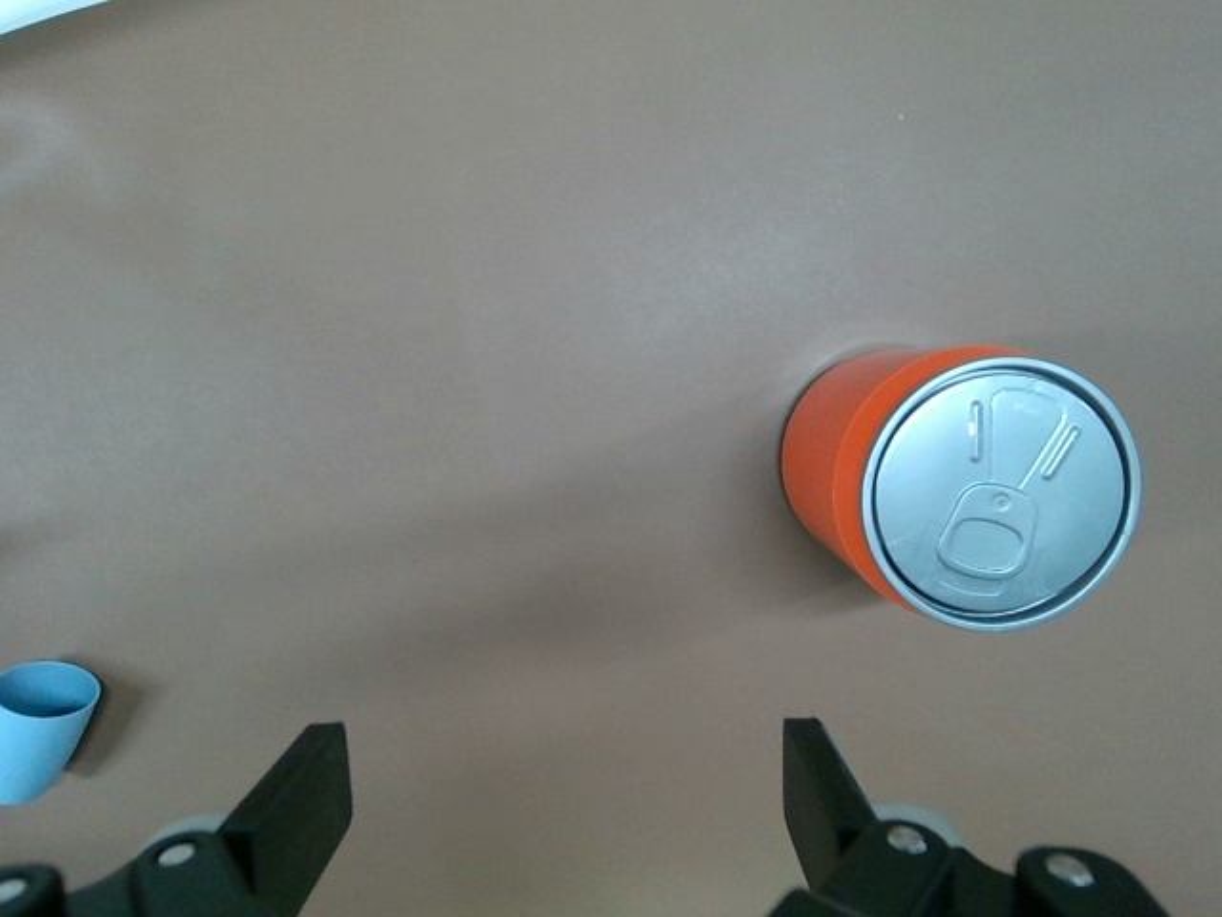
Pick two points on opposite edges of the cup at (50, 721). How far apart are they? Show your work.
Physical span ≈ 11.1 cm
Edge pixels: (50, 661), (50, 784)
Apparent span = 784 − 661 = 123 px
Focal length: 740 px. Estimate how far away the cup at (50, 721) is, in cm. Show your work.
Depth = focal length × physical span ÷ apparent span = 740 × 11.1 ÷ 123 = 66.8 cm
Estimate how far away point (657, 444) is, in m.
0.641
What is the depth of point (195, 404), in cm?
65.1
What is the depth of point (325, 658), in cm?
68.0
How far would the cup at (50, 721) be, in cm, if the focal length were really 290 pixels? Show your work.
Depth = focal length × physical span ÷ apparent span = 290 × 11.1 ÷ 123 = 26.2 cm
